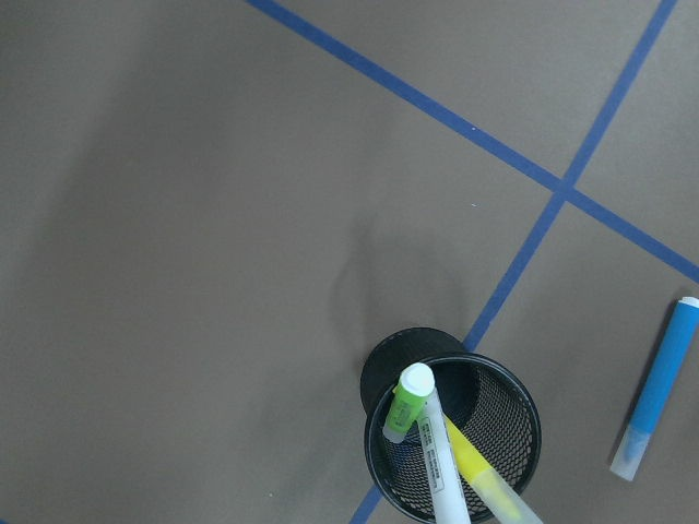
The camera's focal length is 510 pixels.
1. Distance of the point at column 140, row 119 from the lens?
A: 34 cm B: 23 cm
A
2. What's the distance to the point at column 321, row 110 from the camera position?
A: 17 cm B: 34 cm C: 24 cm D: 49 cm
B
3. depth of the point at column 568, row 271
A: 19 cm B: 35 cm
B
